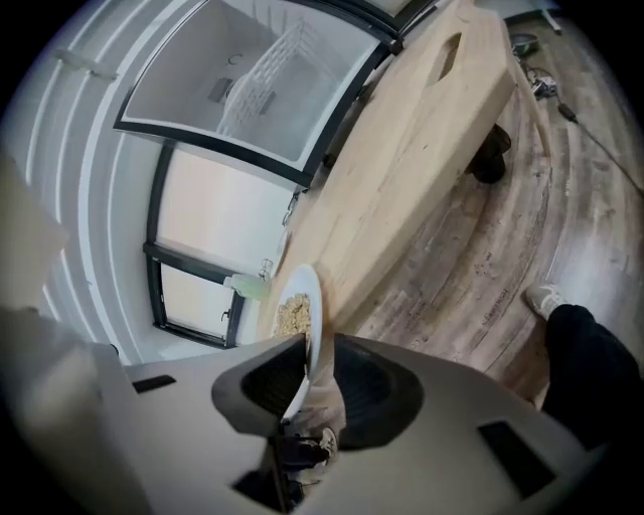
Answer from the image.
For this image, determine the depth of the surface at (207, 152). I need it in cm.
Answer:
20.2 centimeters
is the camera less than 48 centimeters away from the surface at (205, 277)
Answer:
no
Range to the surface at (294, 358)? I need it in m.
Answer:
0.087 meters
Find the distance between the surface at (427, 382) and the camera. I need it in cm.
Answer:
4.2 centimeters
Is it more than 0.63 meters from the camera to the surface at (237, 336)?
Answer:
yes
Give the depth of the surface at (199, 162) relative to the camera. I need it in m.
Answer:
0.744 meters
